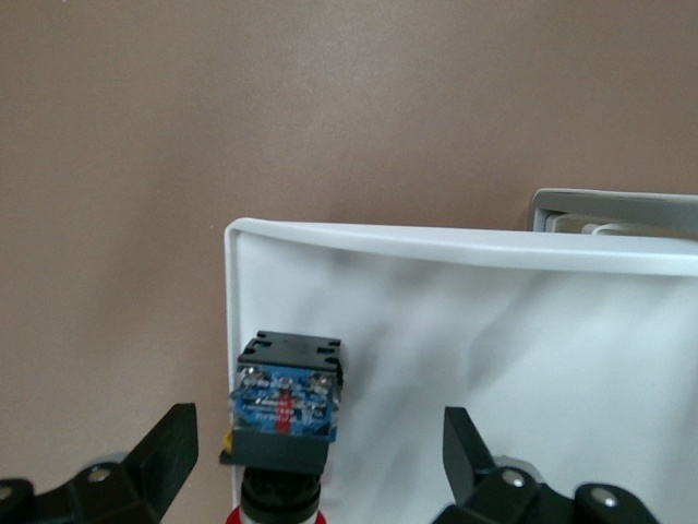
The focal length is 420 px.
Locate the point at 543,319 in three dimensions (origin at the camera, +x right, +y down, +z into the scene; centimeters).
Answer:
(7.3, 2.1, 16.0)

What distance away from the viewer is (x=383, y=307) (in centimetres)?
16.4

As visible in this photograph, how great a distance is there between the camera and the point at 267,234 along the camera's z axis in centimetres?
14.5

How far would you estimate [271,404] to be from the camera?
14.1cm

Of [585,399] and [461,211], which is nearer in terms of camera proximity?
[585,399]

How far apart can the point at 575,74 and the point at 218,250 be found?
0.885ft

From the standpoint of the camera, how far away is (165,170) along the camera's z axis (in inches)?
11.43

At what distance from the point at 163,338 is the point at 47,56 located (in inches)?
8.10

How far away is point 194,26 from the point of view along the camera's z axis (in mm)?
271

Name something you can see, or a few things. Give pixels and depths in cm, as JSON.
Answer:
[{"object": "button", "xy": [287, 401], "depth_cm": 14.1}]

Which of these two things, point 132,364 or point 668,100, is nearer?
point 668,100

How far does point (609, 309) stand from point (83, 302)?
0.333 metres

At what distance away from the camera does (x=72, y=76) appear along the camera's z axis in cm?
27.8

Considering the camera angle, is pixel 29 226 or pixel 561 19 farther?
pixel 29 226

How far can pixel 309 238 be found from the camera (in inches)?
5.30

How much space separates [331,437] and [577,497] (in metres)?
0.076

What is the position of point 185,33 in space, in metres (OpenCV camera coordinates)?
(-0.108, -0.150, 0.272)

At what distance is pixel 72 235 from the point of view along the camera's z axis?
300 mm
